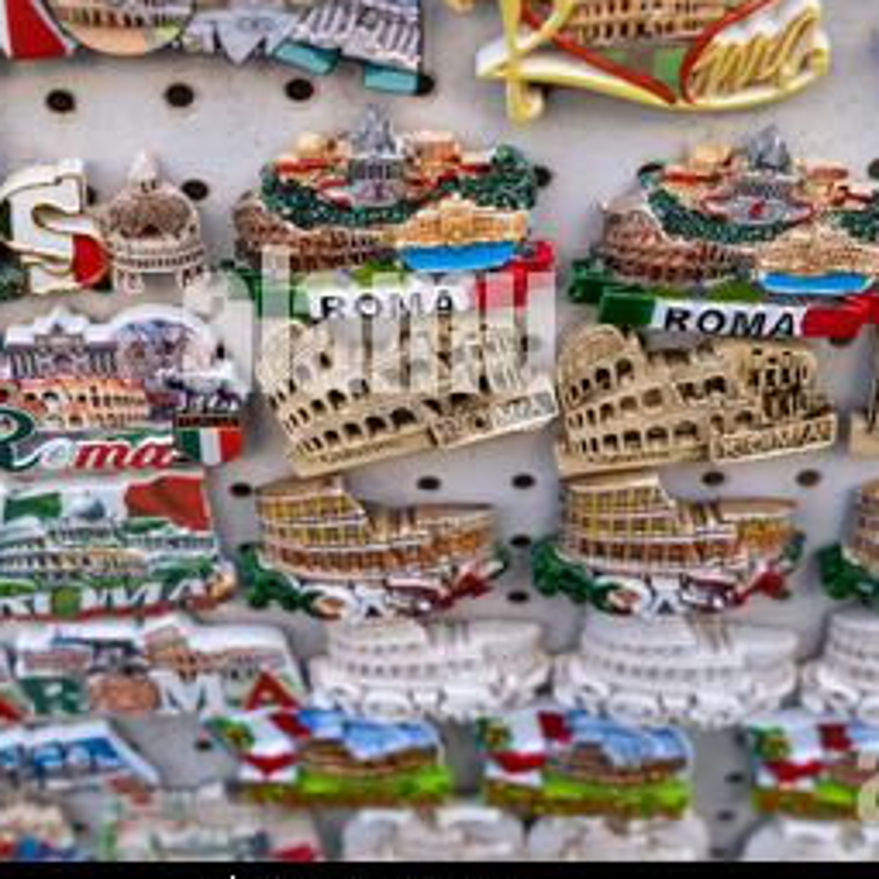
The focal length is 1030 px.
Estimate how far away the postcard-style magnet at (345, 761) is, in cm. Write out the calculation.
Edges: (218, 743), (443, 743)
Real size ≈ 8.2 cm
Size in the image = 443 - 218 = 225 px
Depth = focal length · real size / size in the image = 1030 · 8.2 / 225 = 37.5 cm
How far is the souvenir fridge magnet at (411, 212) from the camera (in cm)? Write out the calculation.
Edges: (231, 212), (553, 176)
Real size ≈ 7.9 cm
Size in the image = √((553 - 231)² + (212 - 176)²) = 324 px
Depth = focal length · real size / size in the image = 1030 · 7.9 / 324 = 25.1 cm
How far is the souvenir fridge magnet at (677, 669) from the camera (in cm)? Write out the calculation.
Edges: (554, 665), (797, 679)
Real size ≈ 8.2 cm
Size in the image = √((797 - 554)² + (679 - 665)²) = 243 px
Depth = focal length · real size / size in the image = 1030 · 8.2 / 243 = 34.8 cm
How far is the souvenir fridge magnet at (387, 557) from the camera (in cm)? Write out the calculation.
Edges: (237, 550), (504, 550)
Real size ≈ 8.2 cm
Size in the image = 504 - 237 = 267 px
Depth = focal length · real size / size in the image = 1030 · 8.2 / 267 = 31.6 cm
